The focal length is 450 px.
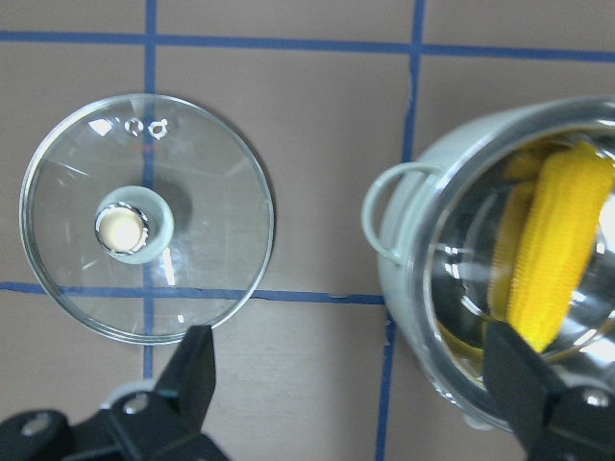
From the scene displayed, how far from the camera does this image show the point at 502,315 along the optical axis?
0.38 metres

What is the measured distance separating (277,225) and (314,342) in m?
0.12

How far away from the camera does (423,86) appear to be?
404 mm

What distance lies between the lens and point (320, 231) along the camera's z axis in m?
0.42

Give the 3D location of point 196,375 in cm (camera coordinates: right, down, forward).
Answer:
(-3.3, 4.0, 12.3)

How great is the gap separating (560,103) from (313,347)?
0.966 ft

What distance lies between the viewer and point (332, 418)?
1.466 ft

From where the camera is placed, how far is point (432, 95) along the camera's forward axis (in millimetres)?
405

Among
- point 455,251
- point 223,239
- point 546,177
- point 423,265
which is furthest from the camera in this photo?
point 223,239

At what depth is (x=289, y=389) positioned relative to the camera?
443mm

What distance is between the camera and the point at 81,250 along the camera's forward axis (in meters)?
0.43

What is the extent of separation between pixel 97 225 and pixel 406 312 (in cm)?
24.9

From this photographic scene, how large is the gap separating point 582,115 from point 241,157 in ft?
0.89

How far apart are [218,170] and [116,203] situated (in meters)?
0.10

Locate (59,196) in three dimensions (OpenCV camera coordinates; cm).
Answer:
(-24.0, -3.1, 41.9)

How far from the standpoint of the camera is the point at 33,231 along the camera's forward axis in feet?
1.39

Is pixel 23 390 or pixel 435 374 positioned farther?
pixel 23 390

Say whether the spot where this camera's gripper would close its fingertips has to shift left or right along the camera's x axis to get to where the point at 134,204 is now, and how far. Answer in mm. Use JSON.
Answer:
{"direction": "left", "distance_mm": 160}

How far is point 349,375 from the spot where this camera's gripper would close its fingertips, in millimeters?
301

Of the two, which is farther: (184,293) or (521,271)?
(184,293)

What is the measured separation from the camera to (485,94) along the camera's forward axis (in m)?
0.40

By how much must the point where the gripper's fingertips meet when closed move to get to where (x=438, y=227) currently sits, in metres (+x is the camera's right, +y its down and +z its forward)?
(0.069, -0.040, 0.136)

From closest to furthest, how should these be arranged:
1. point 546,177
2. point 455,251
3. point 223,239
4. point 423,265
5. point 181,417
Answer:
point 181,417 < point 423,265 < point 546,177 < point 455,251 < point 223,239

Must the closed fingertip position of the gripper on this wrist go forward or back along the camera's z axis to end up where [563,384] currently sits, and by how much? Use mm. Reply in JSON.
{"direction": "back", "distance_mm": 51}

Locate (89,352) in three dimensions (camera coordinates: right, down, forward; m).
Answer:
(-0.221, 0.122, 0.440)

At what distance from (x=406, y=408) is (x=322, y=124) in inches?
11.35

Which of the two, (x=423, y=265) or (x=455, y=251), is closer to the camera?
(x=423, y=265)
